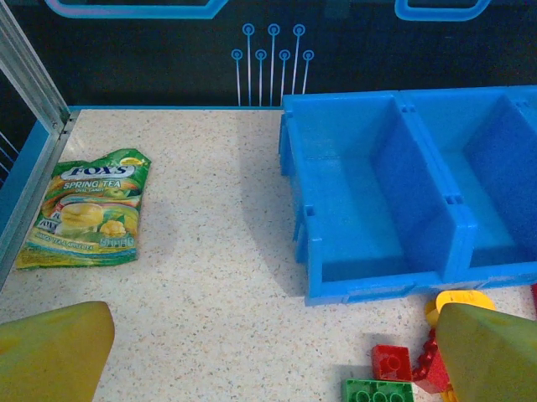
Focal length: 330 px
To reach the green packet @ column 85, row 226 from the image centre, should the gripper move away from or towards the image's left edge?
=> Towards.
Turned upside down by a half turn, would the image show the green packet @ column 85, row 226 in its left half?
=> No.
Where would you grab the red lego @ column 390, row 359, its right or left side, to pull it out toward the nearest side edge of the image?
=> Right.
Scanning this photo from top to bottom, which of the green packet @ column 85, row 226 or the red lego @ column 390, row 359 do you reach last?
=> The red lego.
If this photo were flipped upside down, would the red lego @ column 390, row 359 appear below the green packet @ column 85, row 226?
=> No.
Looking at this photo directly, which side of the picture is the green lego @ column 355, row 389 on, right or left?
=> Right.
